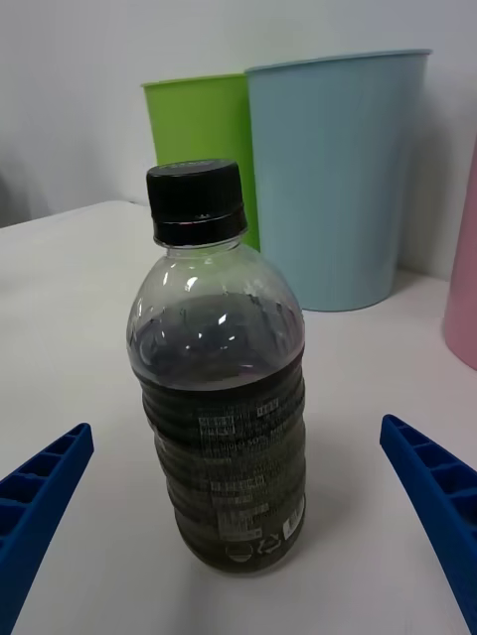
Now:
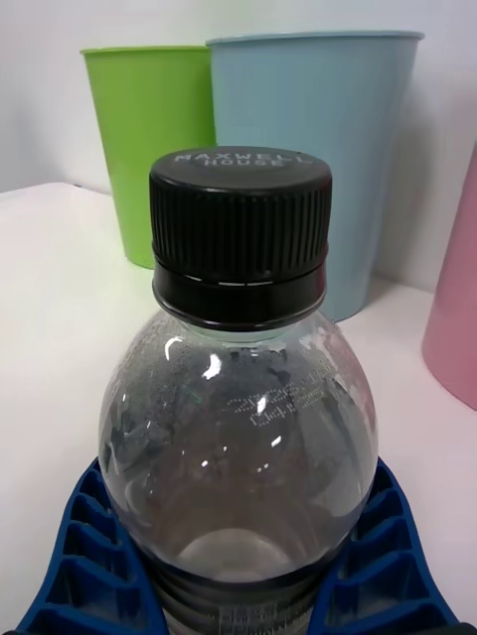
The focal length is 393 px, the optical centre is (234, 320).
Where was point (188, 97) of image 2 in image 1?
[229, 117]
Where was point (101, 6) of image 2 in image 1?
[157, 47]
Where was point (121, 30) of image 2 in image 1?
[173, 65]
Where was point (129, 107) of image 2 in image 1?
[180, 128]
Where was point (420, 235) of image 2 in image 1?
[442, 230]
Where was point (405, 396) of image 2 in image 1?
[421, 365]
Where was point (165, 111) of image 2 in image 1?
[210, 130]
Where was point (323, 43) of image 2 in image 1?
[338, 65]
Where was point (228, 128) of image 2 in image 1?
[262, 140]
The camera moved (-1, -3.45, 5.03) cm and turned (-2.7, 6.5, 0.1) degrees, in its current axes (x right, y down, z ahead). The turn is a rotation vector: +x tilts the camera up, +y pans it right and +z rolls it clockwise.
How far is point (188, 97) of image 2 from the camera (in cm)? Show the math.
Match in image 1: (229, 117)
Lens distortion: small
With the camera's turn undone = (229, 117) rotated by (2.7, -6.5, -0.1) degrees = (183, 91)
Shift in y = 91 - 97 = -6 px, too small to triangulate
Depth by eye: about 36.8 cm
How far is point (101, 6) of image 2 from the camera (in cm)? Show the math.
Match in image 1: (157, 47)
Lens distortion: too large to triangulate
Depth by eye: about 55.4 cm
